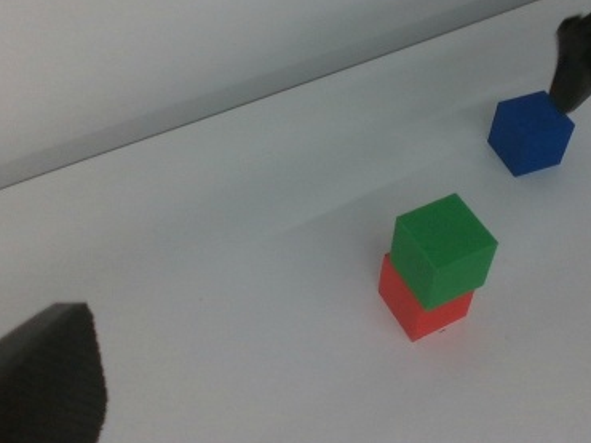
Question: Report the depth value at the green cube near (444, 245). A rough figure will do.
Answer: roughly 47 cm

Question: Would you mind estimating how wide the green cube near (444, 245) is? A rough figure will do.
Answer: roughly 7 cm

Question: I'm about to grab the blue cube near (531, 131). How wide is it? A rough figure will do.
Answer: roughly 7 cm

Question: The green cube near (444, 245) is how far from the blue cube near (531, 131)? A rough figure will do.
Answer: roughly 20 cm

